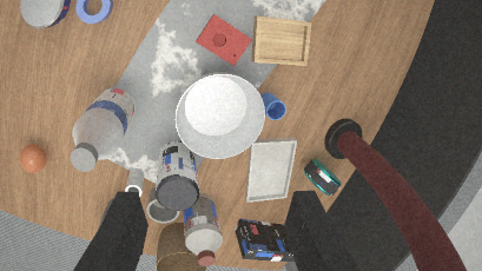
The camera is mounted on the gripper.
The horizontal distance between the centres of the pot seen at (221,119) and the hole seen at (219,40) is 116 millimeters.
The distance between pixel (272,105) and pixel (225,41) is 144 millimeters.
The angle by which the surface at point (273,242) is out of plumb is 0 degrees.
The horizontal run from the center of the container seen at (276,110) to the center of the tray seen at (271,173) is 148 millimeters.
